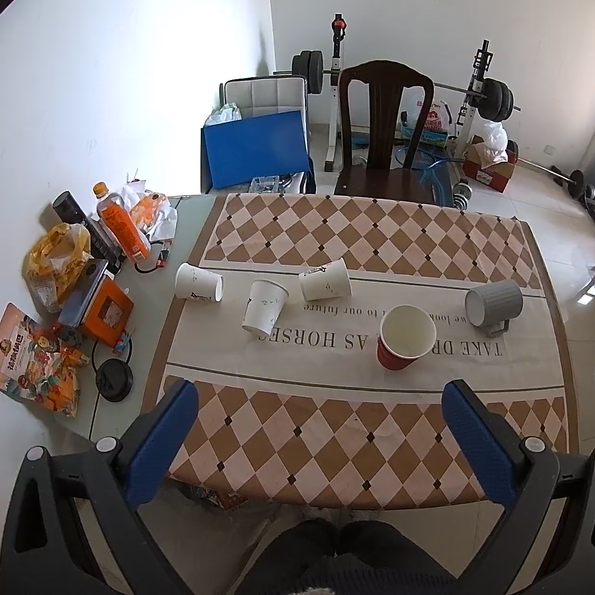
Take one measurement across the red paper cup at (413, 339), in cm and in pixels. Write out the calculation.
Real span ≈ 9.2 cm
Edge pixels: (378, 334), (435, 343)
Span in pixels = √((435 − 378)² + (343 − 334)²) = 58 px
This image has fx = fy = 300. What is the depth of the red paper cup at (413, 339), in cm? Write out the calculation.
Distance from the camera = focal length × real span ÷ span in pixels = 300 × 9.2 ÷ 58 = 47.6 cm
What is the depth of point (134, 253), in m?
0.62
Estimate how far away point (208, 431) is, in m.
0.46
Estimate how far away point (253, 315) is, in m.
0.52
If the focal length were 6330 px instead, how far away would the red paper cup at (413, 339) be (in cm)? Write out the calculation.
Distance from the camera = focal length × real span ÷ span in pixels = 6330 × 9.2 ÷ 58 = 1004.1 cm
